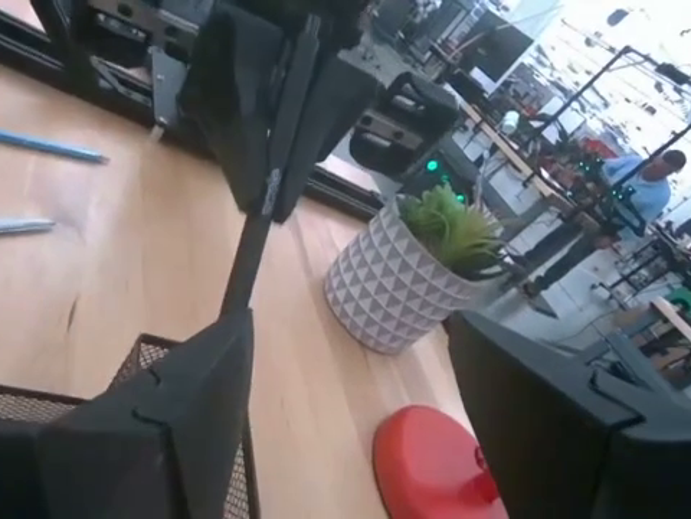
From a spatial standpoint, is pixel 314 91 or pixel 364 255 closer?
pixel 314 91

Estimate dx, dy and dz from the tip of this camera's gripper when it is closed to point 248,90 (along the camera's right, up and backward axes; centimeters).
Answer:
(-3.9, 8.4, -6.9)

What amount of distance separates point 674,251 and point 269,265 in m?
4.17

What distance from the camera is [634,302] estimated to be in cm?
389.5

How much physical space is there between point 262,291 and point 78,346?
19.2cm

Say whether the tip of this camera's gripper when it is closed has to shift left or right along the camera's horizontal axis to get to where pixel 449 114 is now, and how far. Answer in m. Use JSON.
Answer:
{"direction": "right", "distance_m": 0.053}

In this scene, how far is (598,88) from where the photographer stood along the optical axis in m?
3.98

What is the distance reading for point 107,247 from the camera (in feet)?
1.17

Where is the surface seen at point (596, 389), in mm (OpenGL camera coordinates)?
(36, -19, -71)

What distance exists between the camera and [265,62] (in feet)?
0.60

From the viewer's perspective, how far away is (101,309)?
12.40 inches

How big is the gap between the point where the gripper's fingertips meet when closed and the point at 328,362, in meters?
0.35

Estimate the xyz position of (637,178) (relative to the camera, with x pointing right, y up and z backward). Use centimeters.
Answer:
(212.3, 59.7, -359.2)

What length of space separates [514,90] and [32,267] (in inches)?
178.56

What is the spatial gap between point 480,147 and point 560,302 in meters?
1.49

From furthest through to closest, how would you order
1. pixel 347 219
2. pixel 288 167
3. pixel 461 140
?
pixel 461 140 > pixel 347 219 > pixel 288 167

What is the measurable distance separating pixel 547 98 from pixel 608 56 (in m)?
0.53

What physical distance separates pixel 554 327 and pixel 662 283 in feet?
2.76

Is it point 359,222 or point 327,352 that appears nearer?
point 327,352

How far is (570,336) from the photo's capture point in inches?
156.40

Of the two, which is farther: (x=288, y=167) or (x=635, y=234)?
(x=635, y=234)

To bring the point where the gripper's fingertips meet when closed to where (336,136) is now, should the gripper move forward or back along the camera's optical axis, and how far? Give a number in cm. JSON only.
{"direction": "forward", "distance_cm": 9.0}

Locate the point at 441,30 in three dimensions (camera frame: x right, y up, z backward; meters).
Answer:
(0.902, 2.179, -4.513)

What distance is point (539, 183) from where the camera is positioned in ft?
11.45

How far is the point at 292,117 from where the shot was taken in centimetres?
18.1

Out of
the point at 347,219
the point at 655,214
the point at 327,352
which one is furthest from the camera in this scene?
the point at 655,214

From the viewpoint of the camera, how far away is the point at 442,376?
1.863 ft
